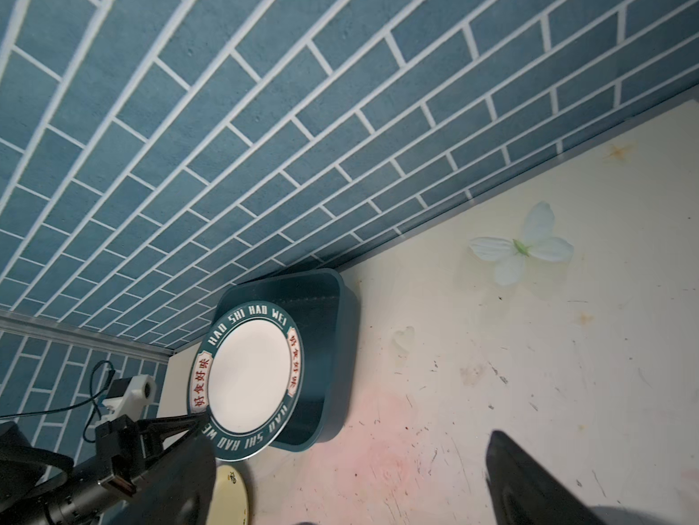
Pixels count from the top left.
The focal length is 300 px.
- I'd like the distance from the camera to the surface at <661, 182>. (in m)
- Looks like 0.339 metres.
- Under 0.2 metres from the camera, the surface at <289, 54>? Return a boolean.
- false
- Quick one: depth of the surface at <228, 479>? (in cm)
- Approximately 51.6 centimetres.
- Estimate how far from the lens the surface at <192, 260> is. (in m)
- I'd say 0.546 metres.
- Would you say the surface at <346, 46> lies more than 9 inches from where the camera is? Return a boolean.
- true
